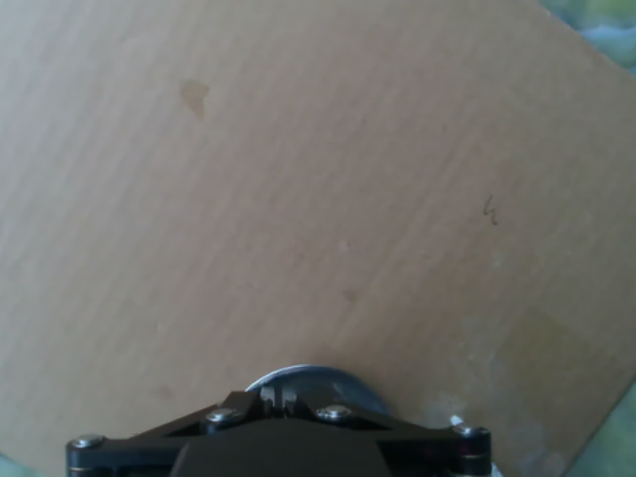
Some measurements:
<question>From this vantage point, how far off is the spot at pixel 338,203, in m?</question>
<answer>I'd say 0.265 meters.</answer>
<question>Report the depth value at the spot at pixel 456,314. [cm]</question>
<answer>Roughly 27.8 centimeters from the viewpoint.</answer>
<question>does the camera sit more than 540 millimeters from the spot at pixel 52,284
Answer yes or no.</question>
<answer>no</answer>
